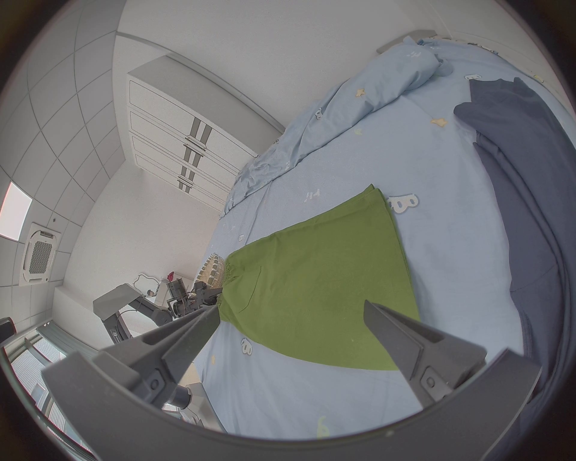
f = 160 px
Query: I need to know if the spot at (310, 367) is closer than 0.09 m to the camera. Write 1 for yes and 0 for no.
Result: 0
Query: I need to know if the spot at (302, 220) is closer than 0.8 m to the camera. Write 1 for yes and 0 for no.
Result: 1
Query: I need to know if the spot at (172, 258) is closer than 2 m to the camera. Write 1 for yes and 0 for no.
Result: 0
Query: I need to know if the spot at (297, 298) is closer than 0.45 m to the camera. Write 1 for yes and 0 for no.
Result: 1
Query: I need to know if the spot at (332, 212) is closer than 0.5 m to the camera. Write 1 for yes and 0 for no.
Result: 1
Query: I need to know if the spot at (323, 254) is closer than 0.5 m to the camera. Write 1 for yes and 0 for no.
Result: 1
